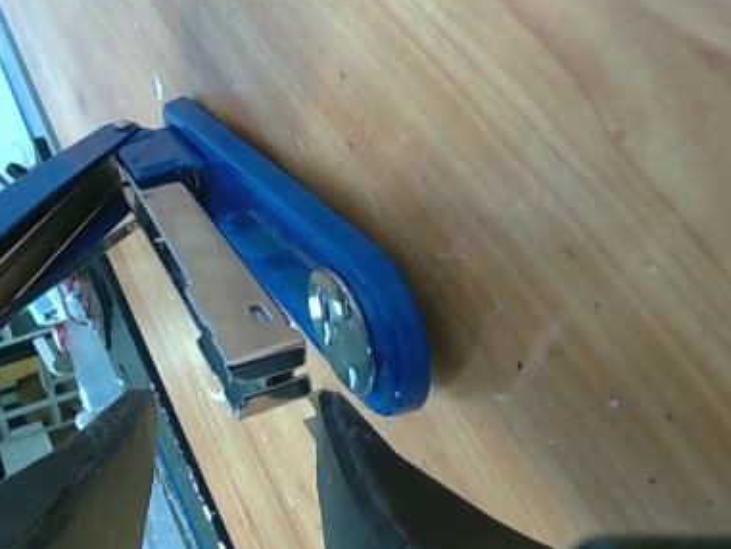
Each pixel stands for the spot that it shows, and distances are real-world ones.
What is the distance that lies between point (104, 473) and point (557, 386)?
0.243 feet

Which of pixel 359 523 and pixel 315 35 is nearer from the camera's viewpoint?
pixel 359 523

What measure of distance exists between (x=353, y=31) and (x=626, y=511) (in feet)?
0.332

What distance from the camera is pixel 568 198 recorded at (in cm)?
11.4

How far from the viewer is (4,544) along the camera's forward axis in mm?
69

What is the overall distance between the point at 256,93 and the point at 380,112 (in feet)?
0.205

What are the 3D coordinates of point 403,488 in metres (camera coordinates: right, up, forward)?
(0.005, -0.027, 0.095)

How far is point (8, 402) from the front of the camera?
497.4 cm

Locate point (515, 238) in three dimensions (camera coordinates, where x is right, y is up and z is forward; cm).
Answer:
(2.4, 0.6, 12.7)

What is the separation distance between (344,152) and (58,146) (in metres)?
0.480

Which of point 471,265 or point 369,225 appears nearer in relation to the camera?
point 471,265

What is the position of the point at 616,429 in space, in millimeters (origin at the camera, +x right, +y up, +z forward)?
(38, -24, 119)

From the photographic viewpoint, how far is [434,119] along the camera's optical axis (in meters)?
0.137

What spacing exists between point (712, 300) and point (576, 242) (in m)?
0.023

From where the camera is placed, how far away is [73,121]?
1.563 feet

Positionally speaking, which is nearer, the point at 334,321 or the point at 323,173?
the point at 334,321

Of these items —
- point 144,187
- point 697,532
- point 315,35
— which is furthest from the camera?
point 144,187

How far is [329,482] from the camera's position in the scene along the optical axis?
0.402 ft

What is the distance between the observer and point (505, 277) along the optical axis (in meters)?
0.132

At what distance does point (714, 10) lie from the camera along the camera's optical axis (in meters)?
0.088

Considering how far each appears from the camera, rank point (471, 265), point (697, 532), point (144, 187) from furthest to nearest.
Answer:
point (144, 187)
point (471, 265)
point (697, 532)

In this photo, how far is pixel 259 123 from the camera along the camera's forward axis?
0.207 metres
